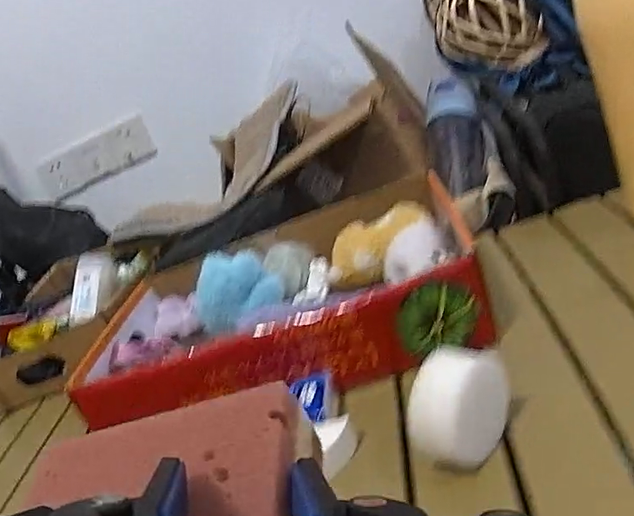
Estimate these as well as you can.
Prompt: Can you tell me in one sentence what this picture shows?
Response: A tilted, slightly blurry view shows a red box of colourful plush toys on a slatted wooden surface, with a reddish block by the gripper, a white roll-shaped object, and cardboard boxes and bags near a wall with sockets.

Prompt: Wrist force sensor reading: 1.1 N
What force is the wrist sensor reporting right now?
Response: The wrist force sensor is reporting 1.1 N.

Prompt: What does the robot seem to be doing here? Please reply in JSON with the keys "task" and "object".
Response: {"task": "gripping or handling a block", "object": "reddish-brown block"}

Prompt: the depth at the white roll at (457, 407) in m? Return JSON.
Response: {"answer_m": 0.300}

